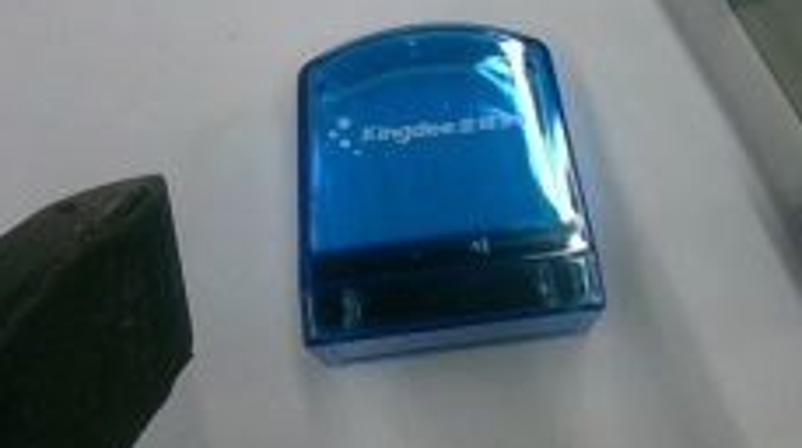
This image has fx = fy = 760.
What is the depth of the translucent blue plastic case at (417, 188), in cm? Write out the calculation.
Real span ≈ 4.6 cm
Opposite edges: (303, 204), (571, 168)
Apparent span = √((571 − 303)² + (204 − 168)²) = 270 px
Depth = focal length × real span / apparent span = 760 × 4.6 / 270 = 12.9 cm
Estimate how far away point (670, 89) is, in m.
0.162
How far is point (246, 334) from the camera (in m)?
0.141
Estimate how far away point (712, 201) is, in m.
0.154
